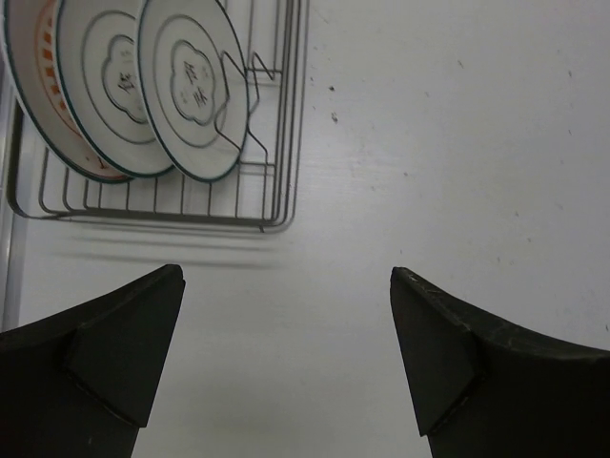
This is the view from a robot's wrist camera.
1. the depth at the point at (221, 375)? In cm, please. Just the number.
42
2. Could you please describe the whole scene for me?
A metal wire rack holding a few upright patterned plates sits on a pale, speckled surface, in the upper left of the view. Two dark gripper fingers reach in from the lower left and lower right, with nothing between them but the bare surface.
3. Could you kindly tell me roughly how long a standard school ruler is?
About 30 centimetres
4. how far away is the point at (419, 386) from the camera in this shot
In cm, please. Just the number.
11
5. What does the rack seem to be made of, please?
Metal wire
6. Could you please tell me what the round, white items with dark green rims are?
Plates
